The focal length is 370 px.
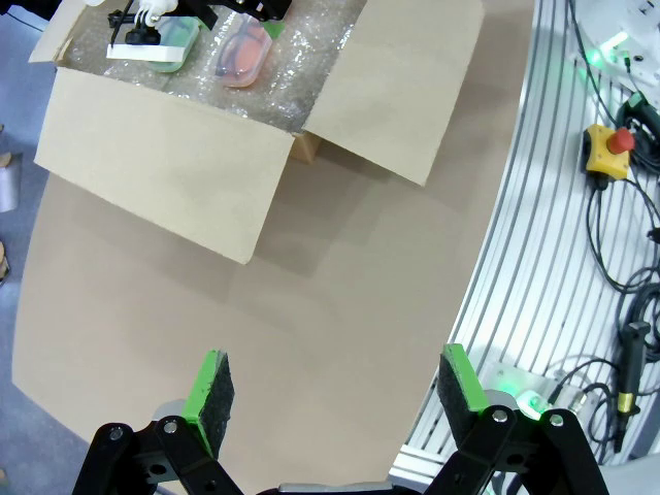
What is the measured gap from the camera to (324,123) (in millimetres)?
312

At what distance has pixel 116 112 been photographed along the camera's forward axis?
1.111 ft

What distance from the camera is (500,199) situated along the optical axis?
0.547 meters

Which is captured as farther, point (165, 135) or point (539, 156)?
point (539, 156)

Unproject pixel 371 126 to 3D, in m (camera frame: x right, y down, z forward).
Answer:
(0.038, -0.113, 0.320)

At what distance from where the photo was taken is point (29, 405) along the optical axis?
3.731 feet

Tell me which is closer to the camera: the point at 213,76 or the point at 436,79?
the point at 436,79

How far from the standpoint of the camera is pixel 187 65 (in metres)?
0.422

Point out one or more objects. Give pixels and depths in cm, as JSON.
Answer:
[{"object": "yellow stop button", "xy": [608, 150], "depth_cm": 47.9}]

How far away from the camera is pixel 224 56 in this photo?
1.365ft

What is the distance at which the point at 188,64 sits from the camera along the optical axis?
1.382 feet

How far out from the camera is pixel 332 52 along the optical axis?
411mm

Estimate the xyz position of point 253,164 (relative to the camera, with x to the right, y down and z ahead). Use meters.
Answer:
(-0.069, -0.080, 0.329)

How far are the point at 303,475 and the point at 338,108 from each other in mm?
414

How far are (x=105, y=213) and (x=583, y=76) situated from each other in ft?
2.763

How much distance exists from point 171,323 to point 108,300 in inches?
3.88

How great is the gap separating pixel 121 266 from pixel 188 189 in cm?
17.2

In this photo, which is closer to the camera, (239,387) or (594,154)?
(239,387)
